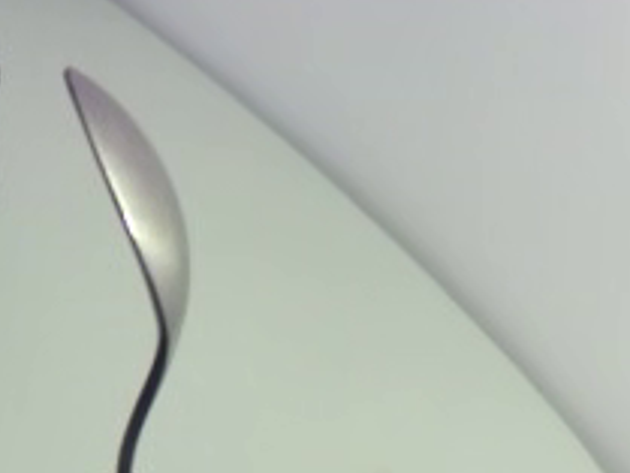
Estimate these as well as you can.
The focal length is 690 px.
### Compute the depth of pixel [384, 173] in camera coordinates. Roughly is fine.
29 in

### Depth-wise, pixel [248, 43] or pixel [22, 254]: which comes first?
pixel [22, 254]

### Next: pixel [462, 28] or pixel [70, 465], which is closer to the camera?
pixel [70, 465]

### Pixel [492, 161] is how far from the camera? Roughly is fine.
26 in

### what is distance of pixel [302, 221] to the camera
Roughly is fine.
25 in

